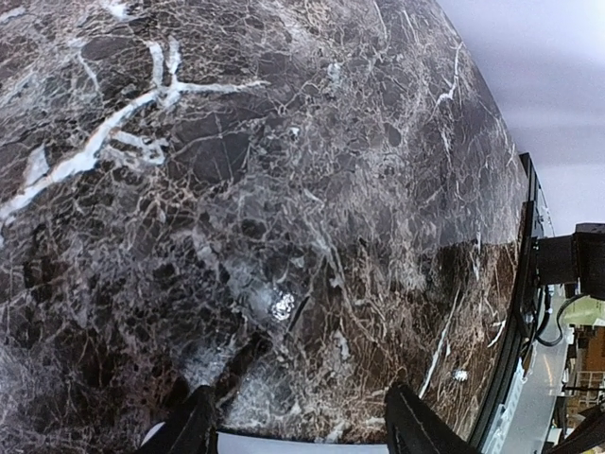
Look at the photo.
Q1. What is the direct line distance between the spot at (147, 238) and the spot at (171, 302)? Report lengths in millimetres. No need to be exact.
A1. 23

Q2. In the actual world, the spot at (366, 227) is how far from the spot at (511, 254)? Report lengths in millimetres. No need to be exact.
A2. 258

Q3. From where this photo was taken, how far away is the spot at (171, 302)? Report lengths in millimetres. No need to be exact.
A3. 104

